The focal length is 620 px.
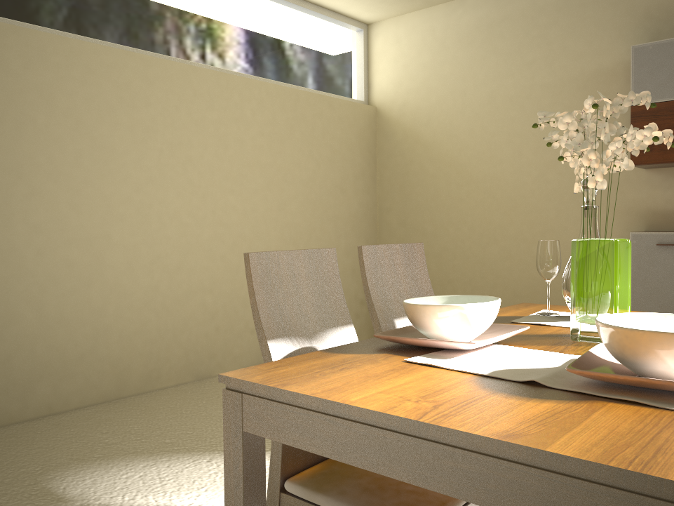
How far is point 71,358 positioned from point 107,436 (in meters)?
0.69

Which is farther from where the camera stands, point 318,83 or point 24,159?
point 318,83

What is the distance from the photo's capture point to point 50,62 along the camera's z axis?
3.56 m

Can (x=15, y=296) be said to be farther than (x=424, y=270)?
Yes

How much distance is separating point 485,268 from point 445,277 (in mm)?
402

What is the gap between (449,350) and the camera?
1423mm

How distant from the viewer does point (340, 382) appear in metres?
1.15

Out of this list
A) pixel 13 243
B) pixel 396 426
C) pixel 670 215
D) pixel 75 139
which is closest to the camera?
pixel 396 426

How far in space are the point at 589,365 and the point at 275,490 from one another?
31.5 inches

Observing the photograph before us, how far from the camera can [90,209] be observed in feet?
12.3

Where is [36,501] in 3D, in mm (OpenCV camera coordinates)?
(-1196, 987, 2470)

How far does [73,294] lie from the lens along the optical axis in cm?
369

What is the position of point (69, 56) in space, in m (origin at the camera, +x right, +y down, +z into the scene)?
(-1.57, -1.15, 3.64)

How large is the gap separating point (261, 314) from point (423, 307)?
0.40 m

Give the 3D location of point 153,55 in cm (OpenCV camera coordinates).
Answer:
(-123, -133, 418)

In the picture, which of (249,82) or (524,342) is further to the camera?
(249,82)

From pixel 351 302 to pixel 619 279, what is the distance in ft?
14.0

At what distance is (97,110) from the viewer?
12.4 feet

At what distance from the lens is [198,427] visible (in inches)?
133

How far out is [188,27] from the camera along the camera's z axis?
4402 mm

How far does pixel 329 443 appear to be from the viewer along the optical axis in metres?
1.05

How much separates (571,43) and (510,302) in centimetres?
204

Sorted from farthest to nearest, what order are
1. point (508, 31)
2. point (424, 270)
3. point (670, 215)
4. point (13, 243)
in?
point (508, 31) → point (670, 215) → point (13, 243) → point (424, 270)
